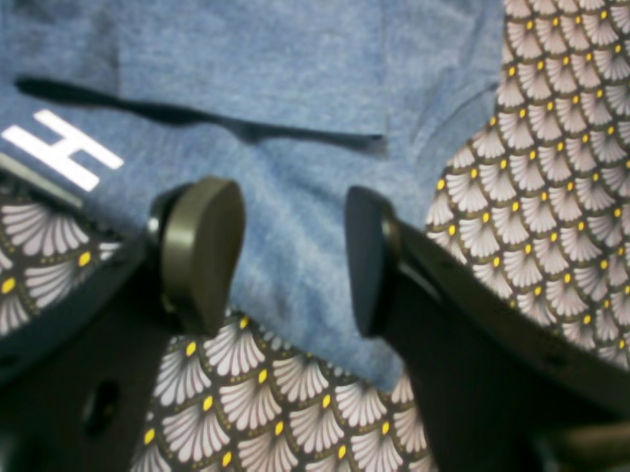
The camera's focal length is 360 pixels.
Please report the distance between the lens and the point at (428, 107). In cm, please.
21.2 cm.
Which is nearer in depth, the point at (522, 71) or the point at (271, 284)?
The point at (271, 284).
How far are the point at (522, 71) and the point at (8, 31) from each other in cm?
28.7 cm.
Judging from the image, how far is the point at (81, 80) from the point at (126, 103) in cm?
1.8 cm.
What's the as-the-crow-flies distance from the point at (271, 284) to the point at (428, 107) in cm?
13.6 cm.
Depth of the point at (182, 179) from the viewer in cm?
15.2 cm.
